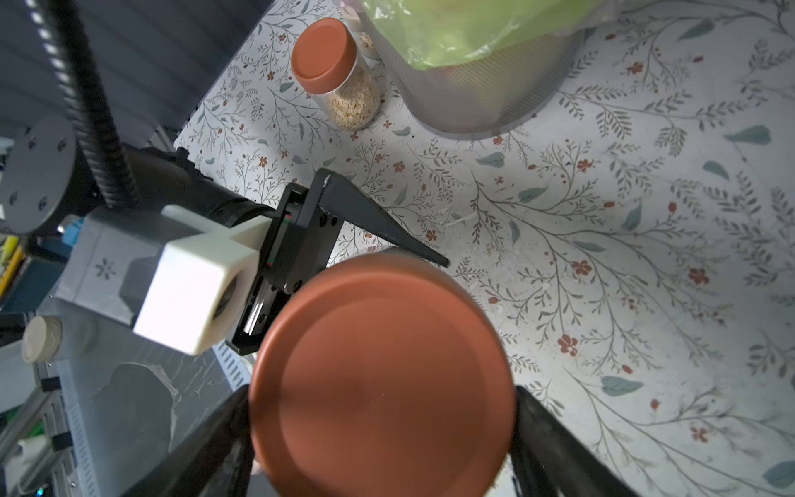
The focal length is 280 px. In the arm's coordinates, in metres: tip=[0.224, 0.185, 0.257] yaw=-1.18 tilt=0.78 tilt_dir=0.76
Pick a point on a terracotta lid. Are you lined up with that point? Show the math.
Terracotta lid: pixel (331, 68)
Where the gripper would land if lowered vertically: (386, 403)
Offset right in the picture ≈ -0.116 m
Offset up in the picture ≈ 0.289 m
Picture right, in the arm's axes = (cos(yaw), sin(yaw)) = (cos(-1.18), sin(-1.18)) = (0.381, -0.925)
Picture up, in the arm's axes = (-sin(yaw), cos(yaw)) = (0.925, 0.381)
Move = offset right · picture right + offset up · picture up = -0.116 · (0.381, -0.925) + 0.289 · (0.925, 0.381) = (0.223, 0.217) m
Target = tip + move = (0.224, 0.185) + (0.223, 0.217) = (0.447, 0.402) m
Distance to move = √(0.223² + 0.217²) = 0.311 m
Lined up (within 0.02 m)? 0.311 ≥ 0.02, so no
